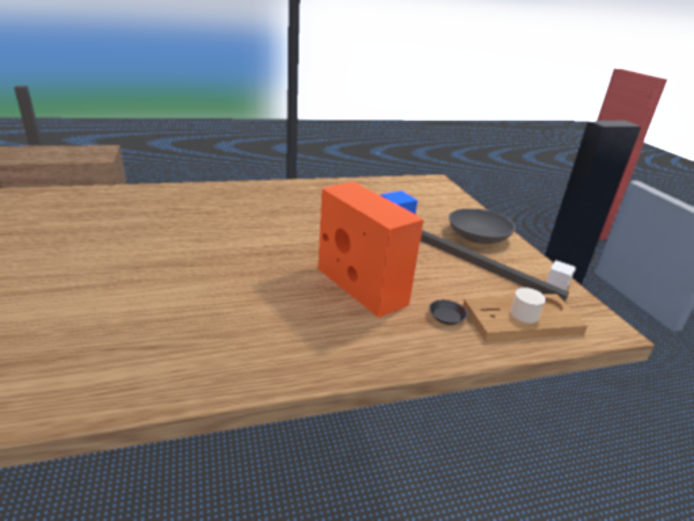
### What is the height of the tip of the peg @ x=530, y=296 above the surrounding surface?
About 1.2 inches

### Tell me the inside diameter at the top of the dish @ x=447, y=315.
About 2.0 inches

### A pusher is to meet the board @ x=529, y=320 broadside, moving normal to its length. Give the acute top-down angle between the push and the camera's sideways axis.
About 77 degrees

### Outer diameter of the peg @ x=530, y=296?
About 1.5 inches

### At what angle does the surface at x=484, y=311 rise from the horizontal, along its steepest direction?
About 1 degree

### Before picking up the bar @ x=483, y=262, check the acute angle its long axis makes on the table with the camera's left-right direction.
About 42 degrees

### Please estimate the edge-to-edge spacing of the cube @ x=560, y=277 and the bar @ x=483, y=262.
About 0.8 inches

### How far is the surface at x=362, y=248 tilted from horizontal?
About 90 degrees

